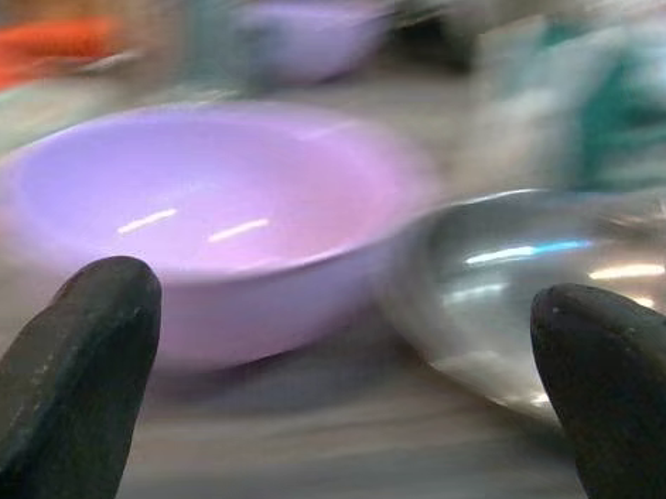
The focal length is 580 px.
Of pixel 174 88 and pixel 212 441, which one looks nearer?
pixel 212 441

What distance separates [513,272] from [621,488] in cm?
18.2

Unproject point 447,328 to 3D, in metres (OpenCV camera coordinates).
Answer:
(0.039, 0.027, 0.197)

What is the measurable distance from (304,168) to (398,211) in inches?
2.96

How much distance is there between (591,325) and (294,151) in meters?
0.18

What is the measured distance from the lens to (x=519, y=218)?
0.877 feet

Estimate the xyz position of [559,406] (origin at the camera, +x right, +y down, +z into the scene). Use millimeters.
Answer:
(36, 25, 93)

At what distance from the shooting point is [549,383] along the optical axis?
0.10m

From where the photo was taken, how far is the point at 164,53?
37.3cm

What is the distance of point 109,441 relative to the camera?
0.07 m

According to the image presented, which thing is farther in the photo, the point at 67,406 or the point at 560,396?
the point at 560,396

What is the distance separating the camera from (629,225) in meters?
0.27

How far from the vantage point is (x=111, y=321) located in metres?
0.07

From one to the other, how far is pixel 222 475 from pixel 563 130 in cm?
23.0

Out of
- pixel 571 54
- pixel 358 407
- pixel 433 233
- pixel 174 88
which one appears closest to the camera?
pixel 358 407

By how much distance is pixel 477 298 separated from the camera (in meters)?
0.23

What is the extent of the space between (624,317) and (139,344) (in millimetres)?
70

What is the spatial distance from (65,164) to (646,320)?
0.20 metres

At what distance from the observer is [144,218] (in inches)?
9.33

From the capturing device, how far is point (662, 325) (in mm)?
78

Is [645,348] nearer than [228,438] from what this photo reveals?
Yes

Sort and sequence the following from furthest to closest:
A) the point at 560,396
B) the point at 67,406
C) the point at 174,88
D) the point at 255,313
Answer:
the point at 174,88 → the point at 255,313 → the point at 560,396 → the point at 67,406

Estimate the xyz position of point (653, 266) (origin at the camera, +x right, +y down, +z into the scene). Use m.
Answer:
(0.139, 0.007, 0.255)
